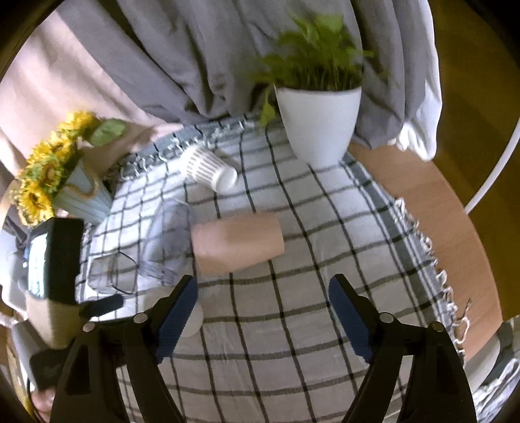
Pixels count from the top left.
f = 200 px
Is a finger opening of 9.5 cm too small for the white frosted cup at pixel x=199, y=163?
1. Yes
2. No
Answer: 2
In this image, would the white frosted cup be right or left of the green plant?
1. right
2. left
Answer: 2
So to get the white frosted cup to the green plant, are we moving it closer to the camera or farther from the camera?
1. closer
2. farther
Answer: 1
Against the white frosted cup, is the green plant down or up in the picture?
1. down
2. up
Answer: 2
